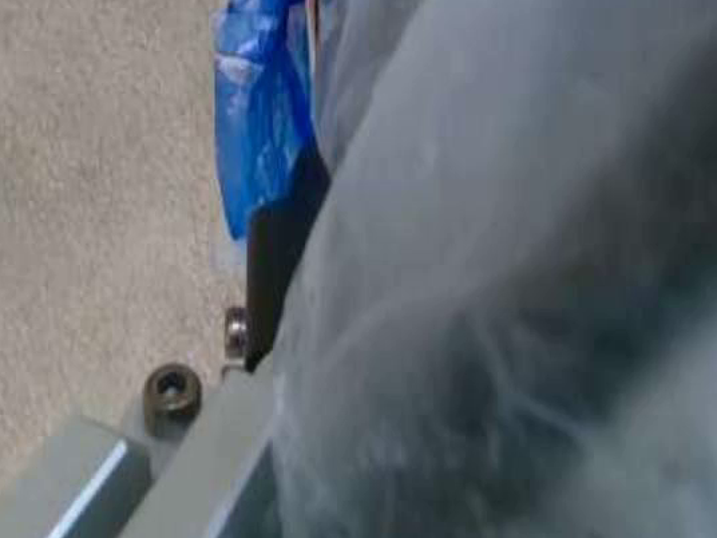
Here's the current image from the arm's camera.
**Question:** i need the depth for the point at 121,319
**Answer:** 38.7 centimetres

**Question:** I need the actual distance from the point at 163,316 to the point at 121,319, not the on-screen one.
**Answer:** 2.7 centimetres

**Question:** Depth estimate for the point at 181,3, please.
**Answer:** 39.3 centimetres

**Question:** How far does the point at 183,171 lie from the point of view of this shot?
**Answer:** 40.3 centimetres

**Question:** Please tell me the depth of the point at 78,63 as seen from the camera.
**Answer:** 36.2 centimetres

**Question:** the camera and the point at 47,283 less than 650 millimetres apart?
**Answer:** Yes

